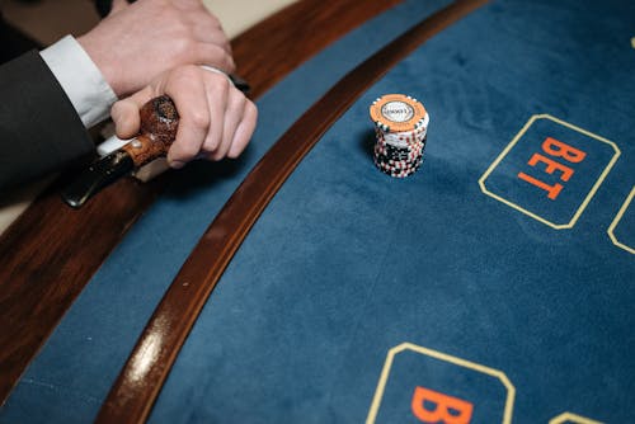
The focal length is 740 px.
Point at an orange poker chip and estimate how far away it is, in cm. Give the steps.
Location: (398, 113)
Opposite edges: (370, 111), (424, 114)
Size in pixels = √((424 - 370)² + (114 - 111)²) = 54 px
Physical size ≈ 4.0 cm
Depth = focal length · physical size / size in pixels = 740 · 4.0 / 54 = 54.8 cm
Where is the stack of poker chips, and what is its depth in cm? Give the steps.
Location: (399, 133)
Opposite edges: (398, 94), (399, 177)
Size in pixels = √((399 - 398)² + (177 - 94)²) = 83 px
Physical size ≈ 6.0 cm
Depth = focal length · physical size / size in pixels = 740 · 6.0 / 83 = 53.5 cm
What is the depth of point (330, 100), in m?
0.60
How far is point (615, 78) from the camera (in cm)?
63.9
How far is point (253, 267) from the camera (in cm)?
50.5
